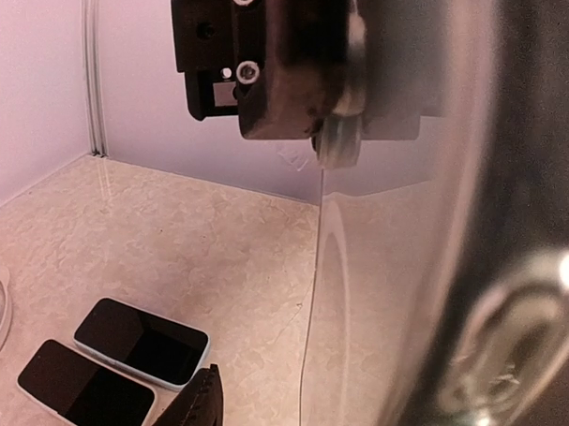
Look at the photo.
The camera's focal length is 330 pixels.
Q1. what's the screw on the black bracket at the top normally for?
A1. It's for fastening parts together.

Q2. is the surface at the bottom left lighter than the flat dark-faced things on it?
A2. Yes, it's lighter.

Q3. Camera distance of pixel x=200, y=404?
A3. 7.1 cm.

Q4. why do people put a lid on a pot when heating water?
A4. It keeps heat and steam in so the water boils faster.

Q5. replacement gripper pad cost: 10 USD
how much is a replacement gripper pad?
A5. 10 USD

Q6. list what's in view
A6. Two phone-like slabs, mottled tabletop, pale wall panels, gripper parts, edge of a round pale item

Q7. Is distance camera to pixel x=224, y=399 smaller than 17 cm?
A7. No.

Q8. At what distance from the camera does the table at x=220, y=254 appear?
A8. 46.0 cm.

